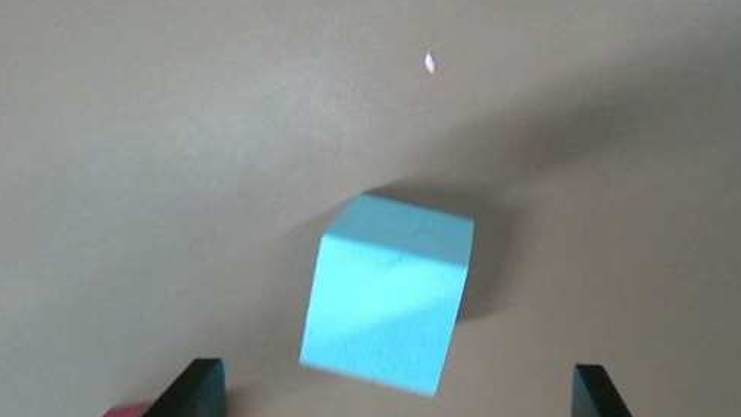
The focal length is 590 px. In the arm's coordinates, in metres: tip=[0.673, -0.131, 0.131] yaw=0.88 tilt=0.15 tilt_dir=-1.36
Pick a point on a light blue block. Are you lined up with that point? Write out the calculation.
Light blue block: pixel (393, 259)
Where the gripper would land: (428, 289)
Error right in the image ≈ -0.013 m
Error up in the image ≈ 0.013 m
Image right, in the arm's axes = (cos(yaw), sin(yaw)) = (cos(0.88), sin(0.88)) = (0.637, 0.771)
Image up, in the arm's axes = (-sin(yaw), cos(yaw)) = (-0.771, 0.637)
Move = error right × image right + error up × image up = -0.013 × (0.637, 0.771) + 0.013 × (-0.771, 0.637) = (-0.018, -0.002) m
New position = tip + move = (0.673, -0.131) + (-0.018, -0.002) = (0.655, -0.133) m
Length of the move = √((-0.018)² + (-0.002)²) = 0.018 m
Lined up (within 0.02 m)? 0.018 < 0.02, so yes
